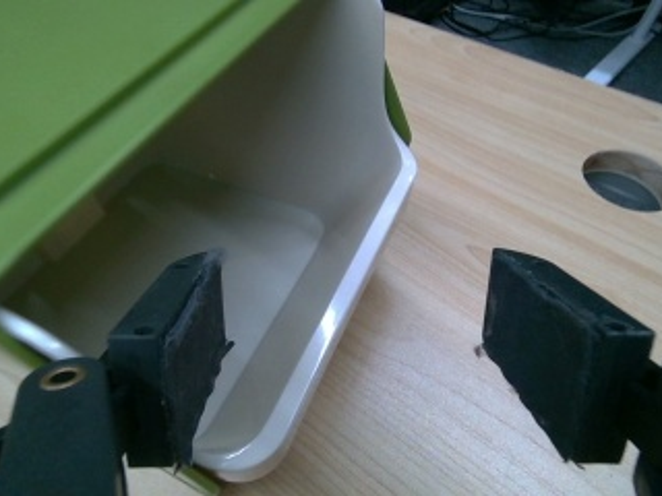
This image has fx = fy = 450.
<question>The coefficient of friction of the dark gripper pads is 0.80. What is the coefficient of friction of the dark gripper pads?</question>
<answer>It is 0.80.</answer>
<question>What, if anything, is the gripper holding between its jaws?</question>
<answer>The gripper is not holding anything between its jaws.</answer>
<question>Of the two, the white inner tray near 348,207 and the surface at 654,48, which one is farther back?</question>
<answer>surface at 654,48</answer>
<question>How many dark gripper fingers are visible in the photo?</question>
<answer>Two dark gripper fingers are visible.</answer>
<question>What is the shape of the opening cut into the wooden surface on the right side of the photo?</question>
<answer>The opening in the wooden surface is round.</answer>
